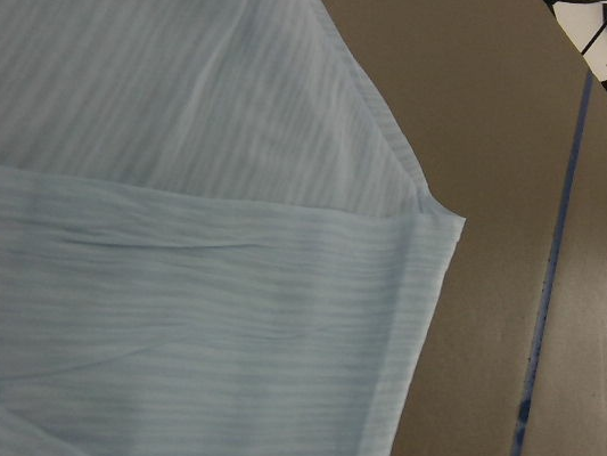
- At what distance from the camera does the surface at (483, 358) appear?
- Approx. 11.6 inches.
- Depth to the surface at (134, 145), please.
- Approx. 7.2 inches.
- Could you estimate how far the surface at (133, 212) is from the camera?
- Approx. 7.1 inches.
- Where along the depth axis is the surface at (202, 91), counting from the camera?
- Approx. 7.9 inches.
